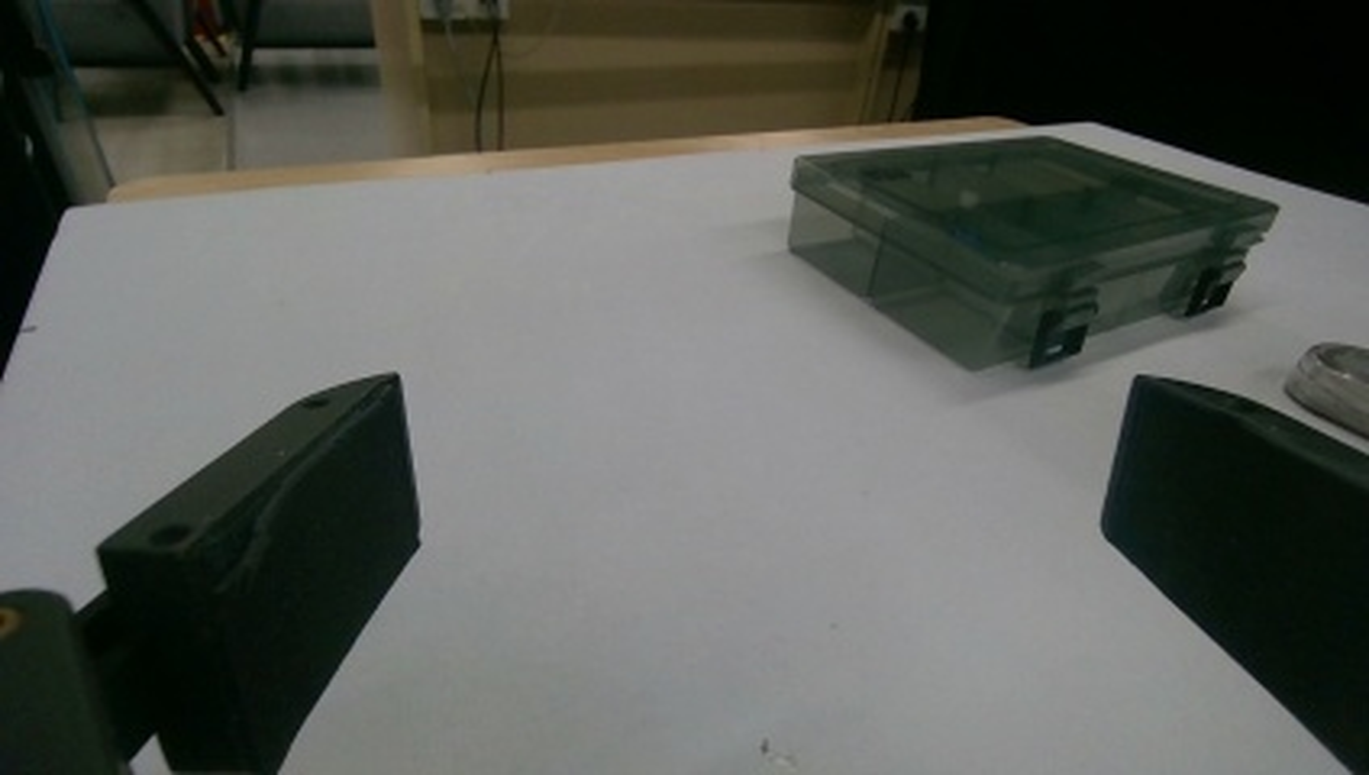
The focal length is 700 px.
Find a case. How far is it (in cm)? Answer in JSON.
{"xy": [1005, 230], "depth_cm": 29.7}
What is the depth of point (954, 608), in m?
0.18
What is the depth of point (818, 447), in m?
0.23
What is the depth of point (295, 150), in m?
2.38
